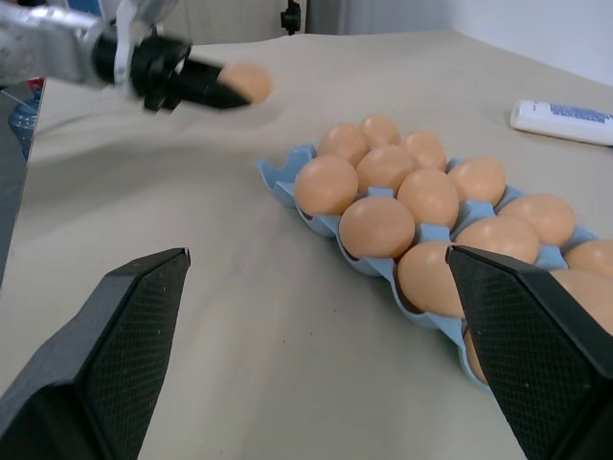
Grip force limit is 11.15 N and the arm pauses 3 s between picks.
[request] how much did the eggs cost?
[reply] I can't tell the price of the eggs from the photo.
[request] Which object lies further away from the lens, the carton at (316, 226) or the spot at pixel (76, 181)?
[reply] the spot at pixel (76, 181)
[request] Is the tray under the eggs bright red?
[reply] No, the egg tray is light blue.
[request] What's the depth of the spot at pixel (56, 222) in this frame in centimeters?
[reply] 29.1 centimetres
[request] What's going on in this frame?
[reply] A robot arm on the far side of a pale table holds an egg-like object near a tray of brown eggs, with the camera's own gripper fingers in the foreground.
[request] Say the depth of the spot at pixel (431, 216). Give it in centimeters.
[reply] 25.5 centimetres
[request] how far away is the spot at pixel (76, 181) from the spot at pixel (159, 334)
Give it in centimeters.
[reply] 31.1 centimetres
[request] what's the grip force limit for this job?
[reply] The grip force limit is 11.15 N.
